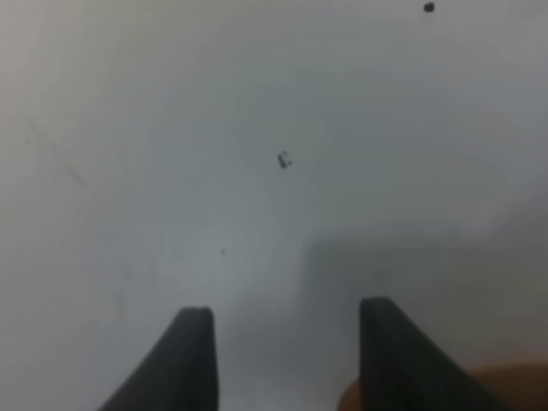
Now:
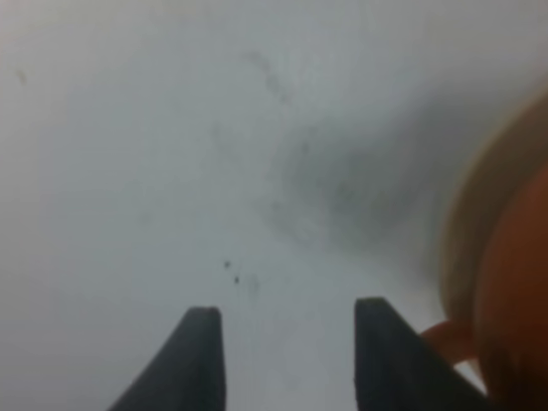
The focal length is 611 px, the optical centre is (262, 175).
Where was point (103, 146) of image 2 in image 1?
[6, 365]
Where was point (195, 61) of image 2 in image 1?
[112, 298]
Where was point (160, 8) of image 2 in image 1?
[89, 248]
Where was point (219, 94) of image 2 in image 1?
[129, 331]
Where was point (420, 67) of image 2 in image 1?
[307, 334]
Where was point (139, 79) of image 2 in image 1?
[56, 307]
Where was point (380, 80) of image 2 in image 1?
[273, 340]
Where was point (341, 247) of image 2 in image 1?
out of view
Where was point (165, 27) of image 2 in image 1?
[91, 265]
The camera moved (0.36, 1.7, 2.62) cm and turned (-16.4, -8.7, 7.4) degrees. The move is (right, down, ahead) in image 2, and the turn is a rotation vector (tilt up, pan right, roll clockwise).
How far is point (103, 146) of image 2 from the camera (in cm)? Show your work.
Match in image 1: (6, 365)
Lens distortion: small
Without the rotation = (6, 365) rotated by (16.4, 8.7, -7.4) degrees = (132, 203)
Parallax in y = 203 − 146 = 57 px
Pixels from centre = 203 − 175 = 28 px
Depth = (focal length × move down − pixels from centre × move ahead) ÷ parallax = (611 × 1.7 − 28 × 2.62) ÷ 57 = (1038.7 − 73.36) ÷ 57 = 965.34 ÷ 57 = 16.9 cm
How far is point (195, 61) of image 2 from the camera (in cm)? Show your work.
Match in image 1: (112, 298)
Lens distortion: small
Without the rotation = (112, 298) rotated by (16.4, 8.7, -7.4) degrees = (215, 132)
Parallax in y = 132 − 61 = 71 px
Pixels from centre = 132 − 175 = -43 px
Depth = (focal length × move down − pixels from centre × move ahead) ÷ parallax = (611 × 1.7 − (-43) × 2.62) ÷ 71 = (1038.7 − (-112.66)) ÷ 71 = 1151.36 ÷ 71 = 16.2 cm
